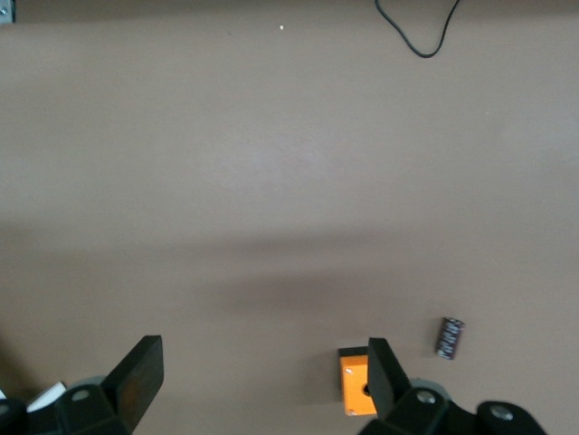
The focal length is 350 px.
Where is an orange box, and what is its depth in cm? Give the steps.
Location: (355, 381)
Endpoints: (351, 355), (360, 415)
Size in pixels = √((360 − 351)² + (415 − 355)²) = 61 px
True size ≈ 8.7 cm
Depth = focal length × true size ÷ size in pixels = 350 × 8.7 ÷ 61 = 49.9 cm
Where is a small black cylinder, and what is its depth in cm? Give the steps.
Location: (450, 337)
Endpoints: (443, 358), (454, 318)
Size in pixels = √((454 − 443)² + (358 − 318)²) = 41 px
True size ≈ 6.7 cm
Depth = focal length × true size ÷ size in pixels = 350 × 6.7 ÷ 41 = 57.2 cm
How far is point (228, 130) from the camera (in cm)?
54.6
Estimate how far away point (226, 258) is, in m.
0.561
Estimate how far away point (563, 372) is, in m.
0.594
